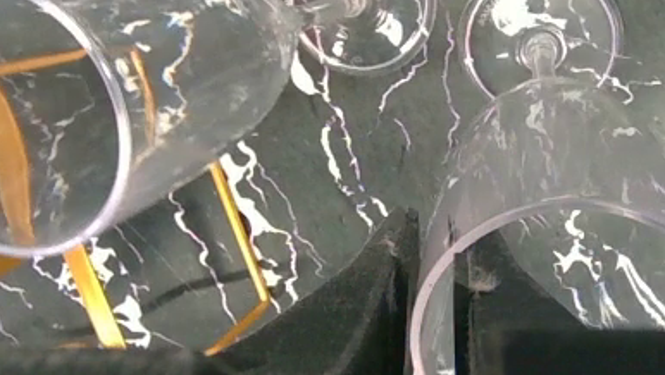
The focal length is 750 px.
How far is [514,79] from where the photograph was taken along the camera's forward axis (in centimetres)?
31.9

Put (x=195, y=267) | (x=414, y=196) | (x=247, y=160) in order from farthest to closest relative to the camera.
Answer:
1. (x=195, y=267)
2. (x=247, y=160)
3. (x=414, y=196)

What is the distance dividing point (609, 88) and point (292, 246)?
17.4 cm

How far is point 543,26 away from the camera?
306 mm

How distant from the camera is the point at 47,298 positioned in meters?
0.450

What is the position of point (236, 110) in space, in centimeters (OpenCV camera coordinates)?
(-2.2, -1.8, 18.4)

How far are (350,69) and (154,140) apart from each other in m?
0.203

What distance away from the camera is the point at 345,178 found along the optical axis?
1.190 ft

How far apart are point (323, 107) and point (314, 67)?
0.75 inches

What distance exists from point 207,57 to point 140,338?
30.0 centimetres

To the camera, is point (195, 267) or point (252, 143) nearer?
point (252, 143)

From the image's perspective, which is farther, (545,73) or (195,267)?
(195,267)

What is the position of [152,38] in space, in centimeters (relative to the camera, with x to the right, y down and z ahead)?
(-3.4, -2.9, 15.1)

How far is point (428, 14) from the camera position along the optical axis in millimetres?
320

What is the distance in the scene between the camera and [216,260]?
404 millimetres

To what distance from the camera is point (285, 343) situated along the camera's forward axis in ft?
0.271

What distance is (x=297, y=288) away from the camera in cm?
39.3
